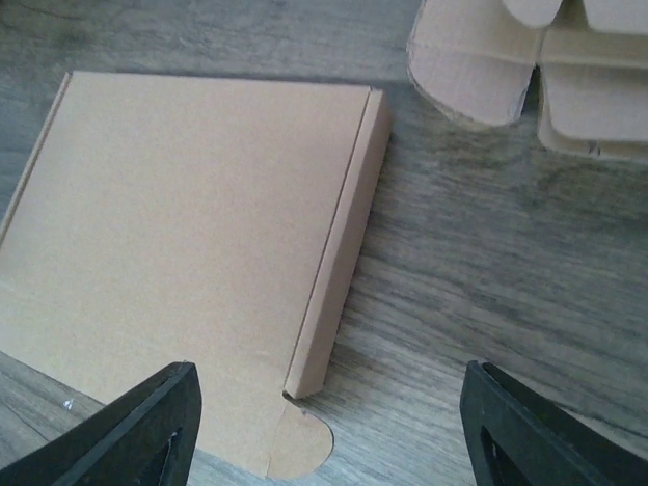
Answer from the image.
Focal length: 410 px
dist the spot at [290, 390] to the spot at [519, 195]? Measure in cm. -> In the real scene, the spot at [290, 390] and the spot at [519, 195] are separated by 12.6 centimetres, point to point.
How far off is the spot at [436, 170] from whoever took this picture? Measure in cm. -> In camera coordinates, the spot at [436, 170] has a depth of 19.0 centimetres.
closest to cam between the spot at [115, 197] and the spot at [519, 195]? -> Between the spot at [115, 197] and the spot at [519, 195], the one that comes first in depth is the spot at [519, 195].
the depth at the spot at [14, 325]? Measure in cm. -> The distance between the lens and the spot at [14, 325] is 20.7 centimetres.
